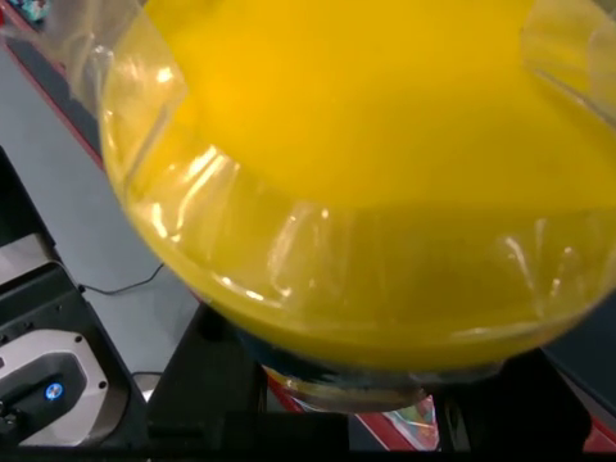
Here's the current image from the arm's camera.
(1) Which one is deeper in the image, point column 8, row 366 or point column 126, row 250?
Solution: point column 126, row 250
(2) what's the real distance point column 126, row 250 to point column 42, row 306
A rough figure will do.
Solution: 94 cm
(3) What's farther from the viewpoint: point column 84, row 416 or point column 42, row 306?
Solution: point column 42, row 306
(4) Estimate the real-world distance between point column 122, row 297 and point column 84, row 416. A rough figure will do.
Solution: 94 cm
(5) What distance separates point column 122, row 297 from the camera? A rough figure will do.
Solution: 128 cm
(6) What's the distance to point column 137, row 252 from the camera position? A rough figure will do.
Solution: 136 cm
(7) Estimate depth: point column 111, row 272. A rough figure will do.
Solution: 132 cm
